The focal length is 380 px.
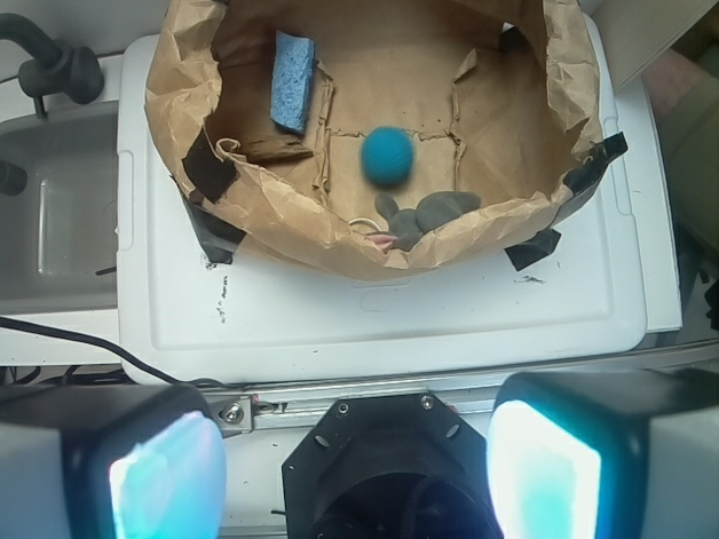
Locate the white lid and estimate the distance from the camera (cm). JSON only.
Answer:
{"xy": [338, 317], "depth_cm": 29.0}

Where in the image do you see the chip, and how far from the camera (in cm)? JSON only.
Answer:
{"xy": [269, 145], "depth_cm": 28.4}

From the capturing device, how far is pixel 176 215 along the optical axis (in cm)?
29.6

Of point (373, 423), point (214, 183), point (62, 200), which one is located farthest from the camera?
point (62, 200)

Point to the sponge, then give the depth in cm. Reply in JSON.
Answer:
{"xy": [293, 81], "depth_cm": 27.5}

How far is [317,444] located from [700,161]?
1.566 ft

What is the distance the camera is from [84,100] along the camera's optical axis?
31.7cm

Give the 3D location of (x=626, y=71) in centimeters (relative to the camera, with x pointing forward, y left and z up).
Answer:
(29.4, -21.7, 16.1)

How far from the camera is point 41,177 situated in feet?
1.21

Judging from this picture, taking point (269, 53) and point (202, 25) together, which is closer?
point (202, 25)

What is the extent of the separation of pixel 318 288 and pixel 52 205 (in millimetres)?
319

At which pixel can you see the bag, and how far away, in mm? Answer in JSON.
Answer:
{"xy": [292, 224], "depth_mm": 172}

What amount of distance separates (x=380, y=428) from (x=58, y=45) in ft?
1.32

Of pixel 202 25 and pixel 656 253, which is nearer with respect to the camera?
pixel 202 25

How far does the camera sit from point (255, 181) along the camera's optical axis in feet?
0.56

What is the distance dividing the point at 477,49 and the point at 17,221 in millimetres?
471

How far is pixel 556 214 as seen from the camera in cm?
18.6

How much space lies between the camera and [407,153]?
29.0 cm

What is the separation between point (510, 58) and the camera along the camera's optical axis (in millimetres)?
302

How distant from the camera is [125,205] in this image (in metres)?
0.30

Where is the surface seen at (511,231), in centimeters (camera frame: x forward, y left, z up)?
(17.9, -7.1, 1.8)
